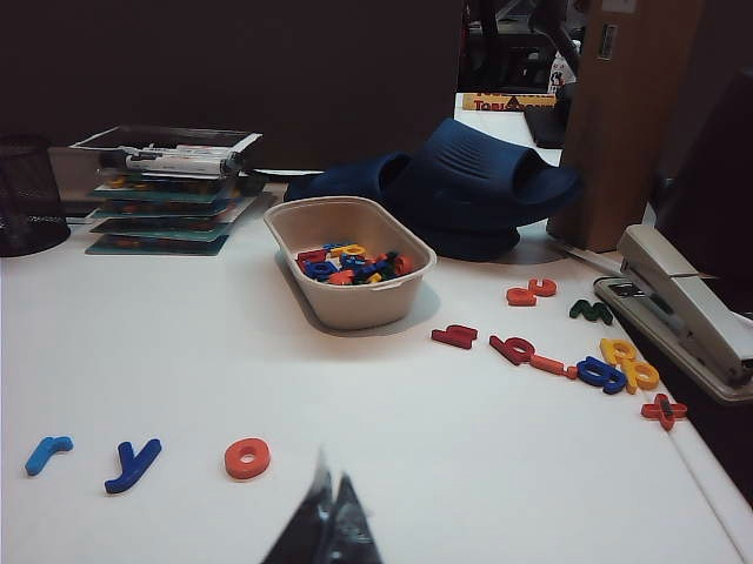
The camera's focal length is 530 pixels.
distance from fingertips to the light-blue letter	11.0 inches.
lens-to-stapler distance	14.7 inches.
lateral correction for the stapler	Right.
